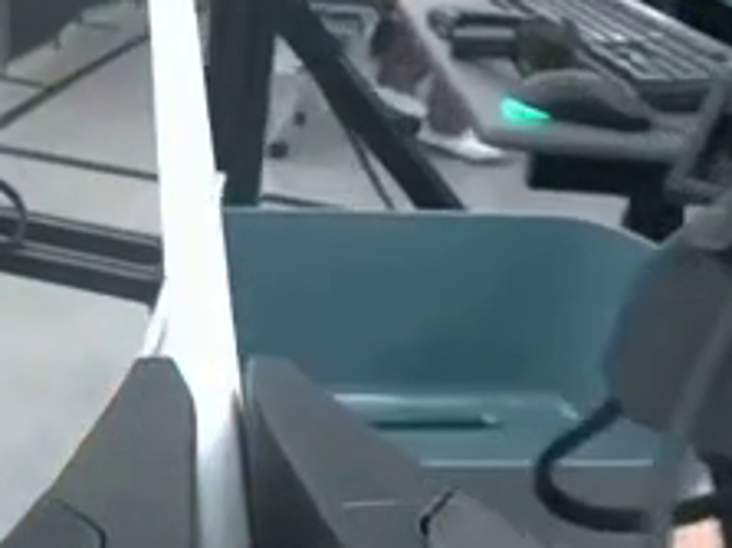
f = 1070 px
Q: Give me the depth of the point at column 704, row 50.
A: about 120.1 centimeters
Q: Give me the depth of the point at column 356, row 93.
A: about 68.2 centimeters
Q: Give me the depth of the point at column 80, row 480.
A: about 7.5 centimeters
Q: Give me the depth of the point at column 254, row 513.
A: about 9.8 centimeters
